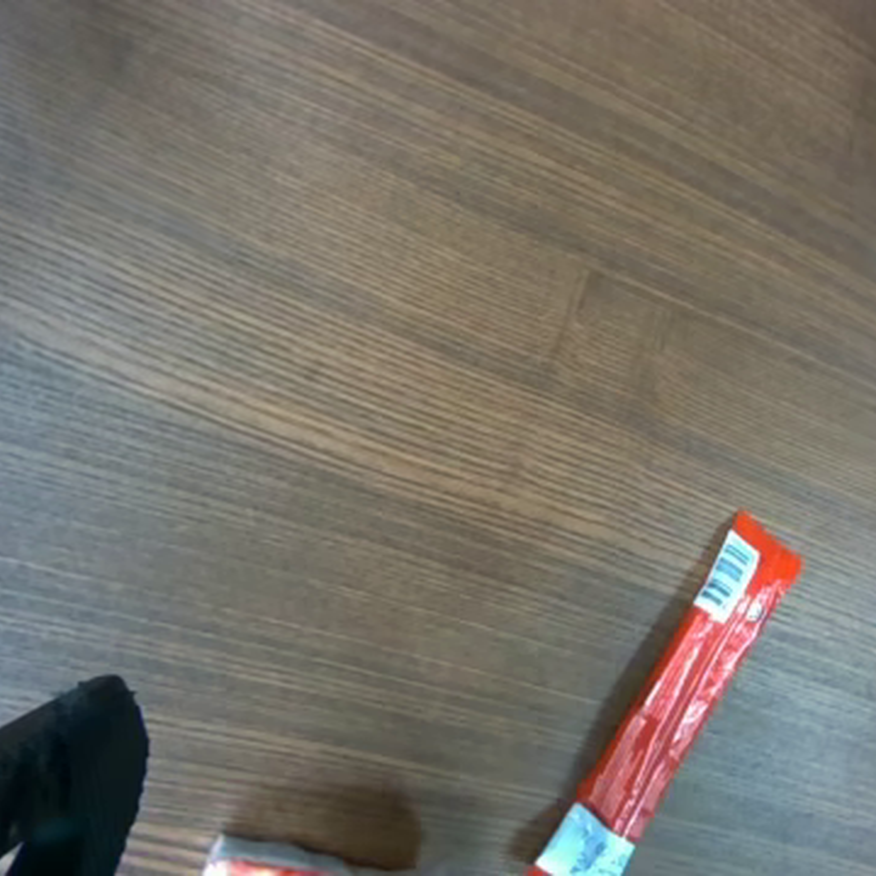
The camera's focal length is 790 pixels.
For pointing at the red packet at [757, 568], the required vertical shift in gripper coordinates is down.
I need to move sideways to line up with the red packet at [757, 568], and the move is 8.5 centimetres to the right.
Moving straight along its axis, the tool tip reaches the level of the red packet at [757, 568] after 18.6 centimetres.
